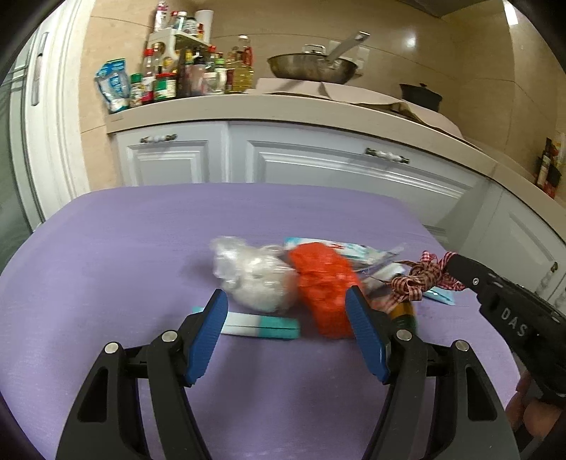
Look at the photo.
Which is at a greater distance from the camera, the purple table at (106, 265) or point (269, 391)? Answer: the purple table at (106, 265)
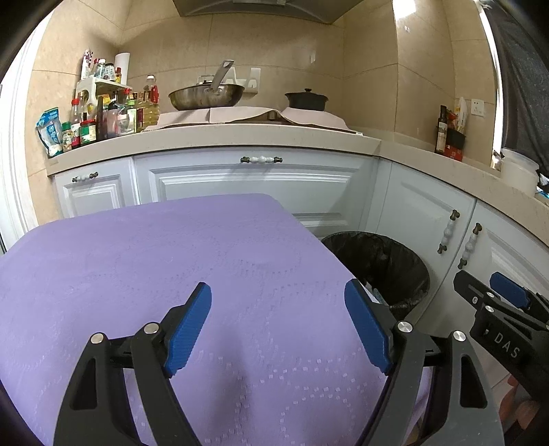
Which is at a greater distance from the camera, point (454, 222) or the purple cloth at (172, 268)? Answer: point (454, 222)
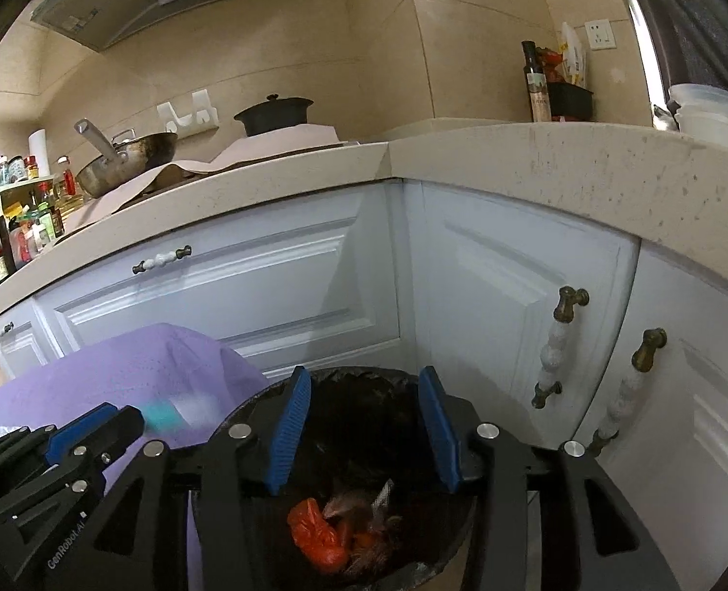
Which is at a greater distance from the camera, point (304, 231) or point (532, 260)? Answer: point (304, 231)
